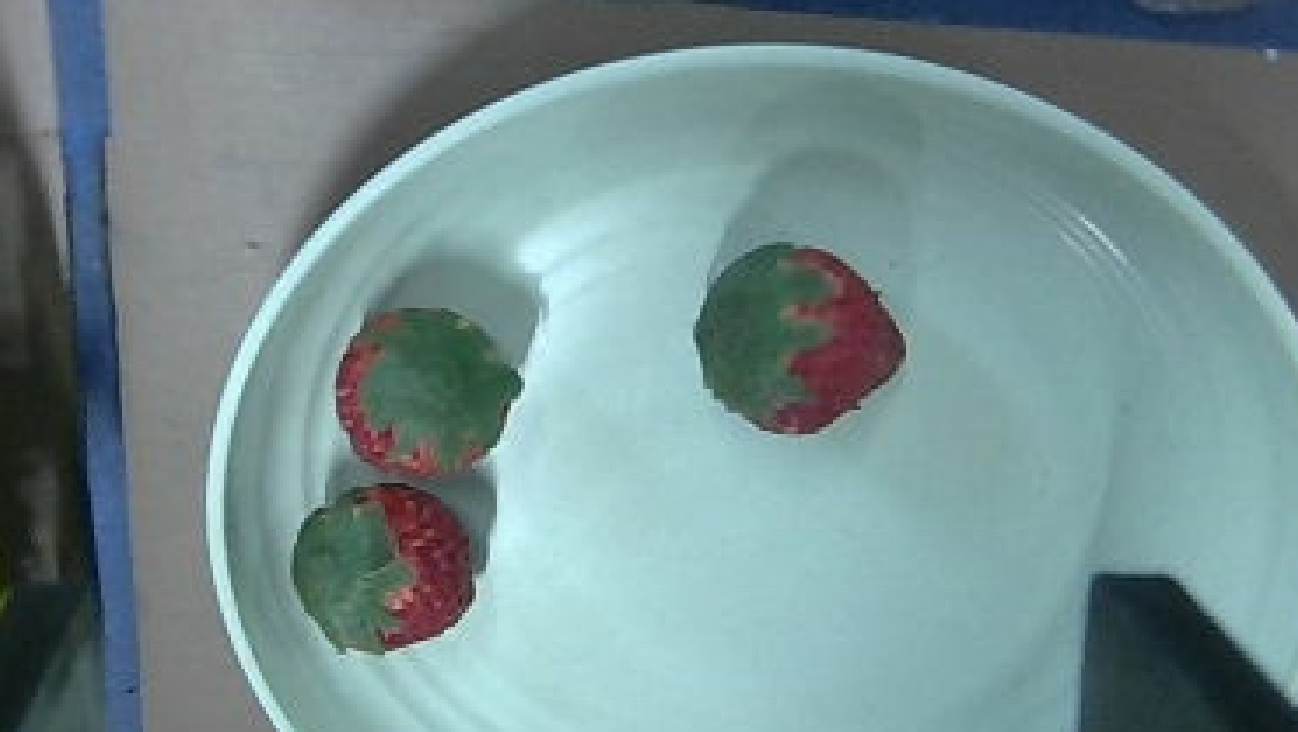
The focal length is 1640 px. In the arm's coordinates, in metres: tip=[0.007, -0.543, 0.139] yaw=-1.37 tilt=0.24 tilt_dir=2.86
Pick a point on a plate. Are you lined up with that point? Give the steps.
Plate: at (739, 719)
Where the gripper would land: (635, 151)
Gap right in the picture ≈ 0.022 m
Gap up in the picture ≈ -0.127 m
Picture right, in the arm's axes = (cos(yaw), sin(yaw)) = (cos(-1.37), sin(-1.37)) = (0.199, -0.980)
Picture up, in the arm's axes = (-sin(yaw), cos(yaw)) = (0.980, 0.199)
Move = gap right × picture right + gap up × picture up = 0.022 × (0.199, -0.980) + (-0.127) × (0.980, 0.199) = (-0.120, -0.047) m
Goal = tip + move = (0.007, -0.543) + (-0.120, -0.047) = (-0.113, -0.590) m
Length of the move = √((-0.120)² + (-0.047)²) = 0.129 m
Lined up (within 0.02 m)? 0.129 ≥ 0.02, so no
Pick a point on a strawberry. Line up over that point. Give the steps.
Strawberry: at (383, 555)
Where the gripper would land: (635, 151)
Gap right in the picture ≈ -0.044 m
Gap up in the picture ≈ -0.074 m
Picture right, in the arm's axes = (cos(yaw), sin(yaw)) = (cos(-1.37), sin(-1.37)) = (0.199, -0.980)
Picture up, in the arm's axes = (-sin(yaw), cos(yaw)) = (0.980, 0.199)
Move = gap right × picture right + gap up × picture up = -0.044 × (0.199, -0.980) + (-0.074) × (0.980, 0.199) = (-0.081, 0.028) m
Goal = tip + move = (0.007, -0.543) + (-0.081, 0.028) = (-0.074, -0.515) m
Length of the move = √((-0.081)² + 0.028²) = 0.086 m
Lined up to begin with (within 0.02 m)? 0.086 ≥ 0.02, so no
